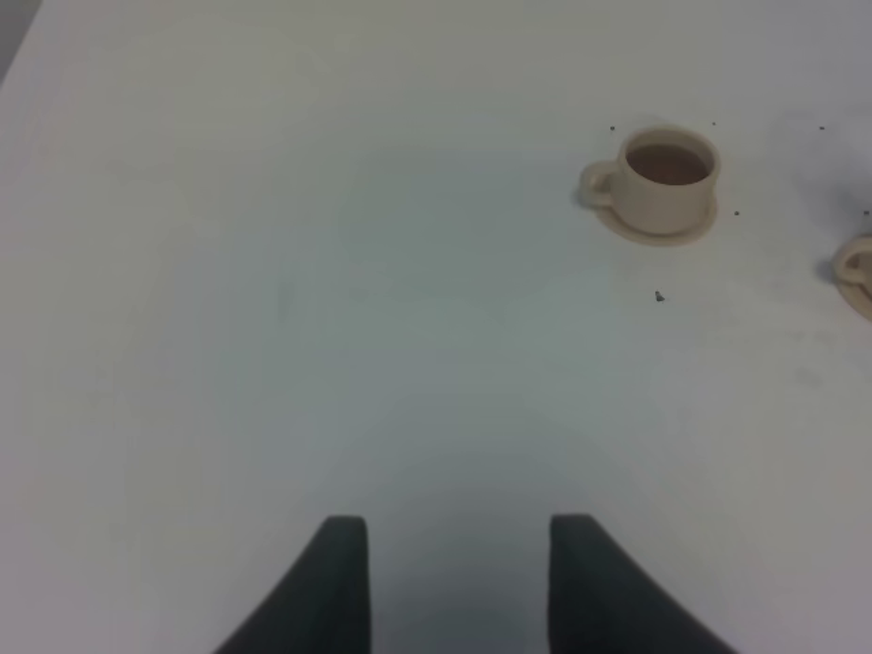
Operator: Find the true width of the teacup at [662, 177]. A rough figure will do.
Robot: 7 cm.
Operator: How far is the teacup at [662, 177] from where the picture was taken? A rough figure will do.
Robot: 49 cm.
